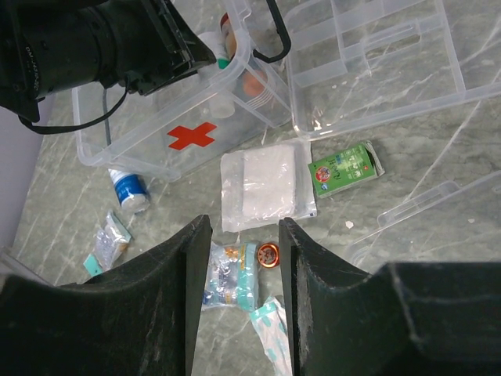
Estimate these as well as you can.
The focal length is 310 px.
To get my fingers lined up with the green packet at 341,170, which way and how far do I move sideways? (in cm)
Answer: Best guess: 8.2 cm to the right.
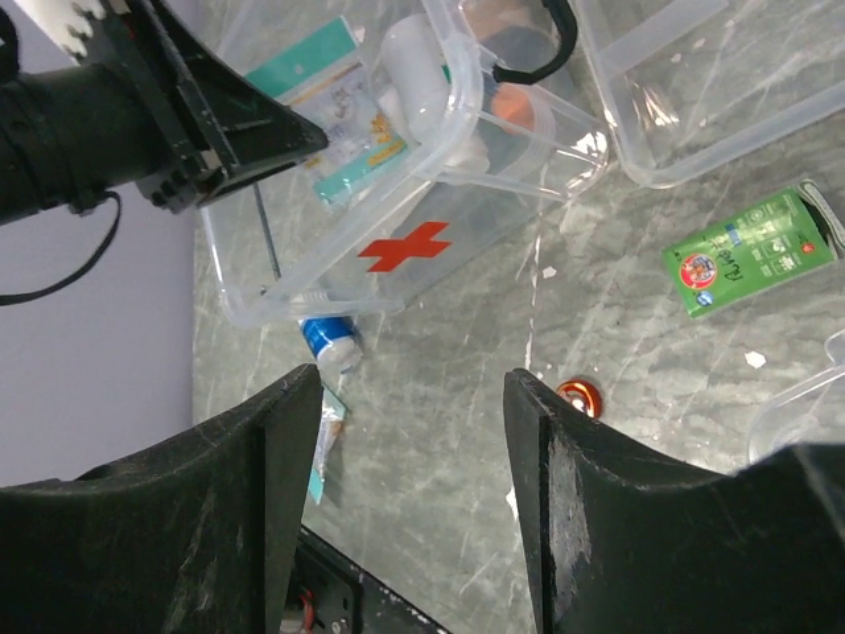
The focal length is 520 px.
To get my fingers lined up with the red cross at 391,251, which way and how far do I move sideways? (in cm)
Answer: Best guess: 1.9 cm to the left.
